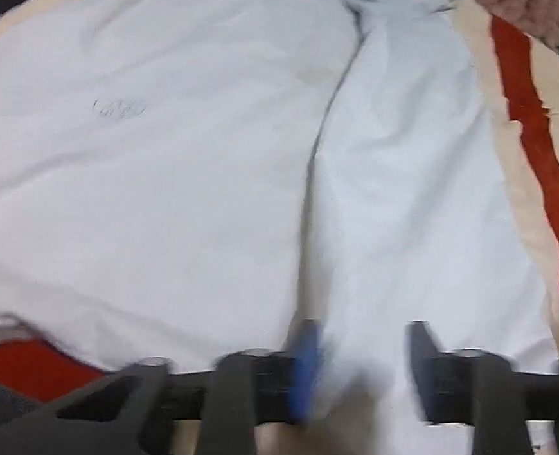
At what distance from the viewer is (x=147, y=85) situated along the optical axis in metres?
0.268

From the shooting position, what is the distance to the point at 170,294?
0.205 m

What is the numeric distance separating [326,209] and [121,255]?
0.111m

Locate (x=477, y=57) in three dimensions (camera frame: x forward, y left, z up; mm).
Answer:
(534, -240, 213)

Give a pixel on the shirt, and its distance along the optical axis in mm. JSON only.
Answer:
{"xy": [118, 130], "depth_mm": 241}

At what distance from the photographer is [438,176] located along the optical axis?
0.313 metres

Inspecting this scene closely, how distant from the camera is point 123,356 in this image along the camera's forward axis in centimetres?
18.3

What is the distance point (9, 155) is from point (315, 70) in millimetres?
230

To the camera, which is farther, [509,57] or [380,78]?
[509,57]

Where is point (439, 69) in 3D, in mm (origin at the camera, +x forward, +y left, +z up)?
(425, -151, 153)

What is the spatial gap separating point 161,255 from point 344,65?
234 mm

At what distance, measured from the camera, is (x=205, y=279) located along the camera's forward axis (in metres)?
0.217

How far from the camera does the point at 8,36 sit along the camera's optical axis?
23.9cm

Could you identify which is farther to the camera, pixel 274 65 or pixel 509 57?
pixel 509 57

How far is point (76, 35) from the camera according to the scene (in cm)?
26.9

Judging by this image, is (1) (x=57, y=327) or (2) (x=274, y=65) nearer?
(1) (x=57, y=327)

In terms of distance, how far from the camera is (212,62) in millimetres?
305

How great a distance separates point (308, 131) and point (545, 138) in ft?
1.145
